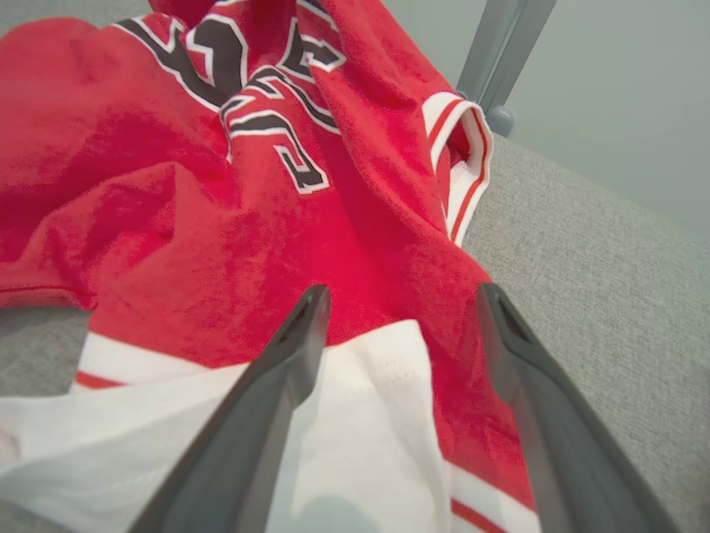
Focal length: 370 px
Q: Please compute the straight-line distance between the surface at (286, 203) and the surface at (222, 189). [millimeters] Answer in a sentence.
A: The distance from the surface at (286, 203) to the surface at (222, 189) is 25 mm.
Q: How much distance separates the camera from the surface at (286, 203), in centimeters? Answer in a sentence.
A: Seen from the camera, the surface at (286, 203) lies at a depth of 13.5 cm.
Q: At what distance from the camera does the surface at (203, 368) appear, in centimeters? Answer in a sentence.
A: The distance from the camera to the surface at (203, 368) is 11.2 cm.
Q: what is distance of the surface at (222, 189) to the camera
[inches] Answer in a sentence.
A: The range from the camera to the surface at (222, 189) is 5.5 in.
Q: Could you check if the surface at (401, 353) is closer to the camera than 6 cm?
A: No
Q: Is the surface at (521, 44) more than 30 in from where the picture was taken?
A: No
